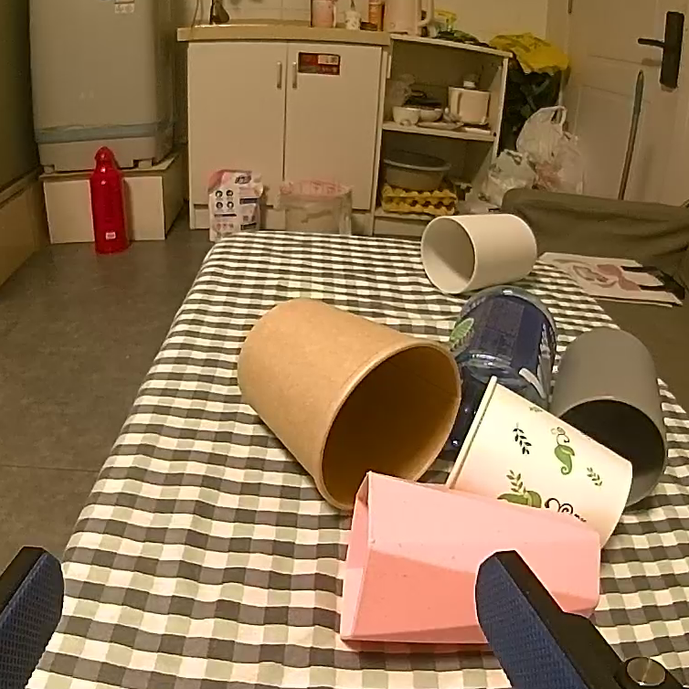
Query: From the camera's view, is it untrue that the brown paper cup at x=377, y=413 is not to the left of the grey cup at x=606, y=388?
[1] yes
[2] no
Result: [1] yes
Query: Scanning this photo from top to bottom, which of the grey cup at x=606, y=388 or the pink angular cup at x=418, y=541 do you reach last?
[1] the grey cup
[2] the pink angular cup
Result: [2] the pink angular cup
Query: If a pointer landed on the grey cup at x=606, y=388 when it was meant for the brown paper cup at x=377, y=413, which direction would correct it, right or left?
[1] left
[2] right
Result: [1] left
Query: Is the horizontal gap from the white cup at x=519, y=454 to the right edge bigger than half the image width?
[1] yes
[2] no
Result: [2] no
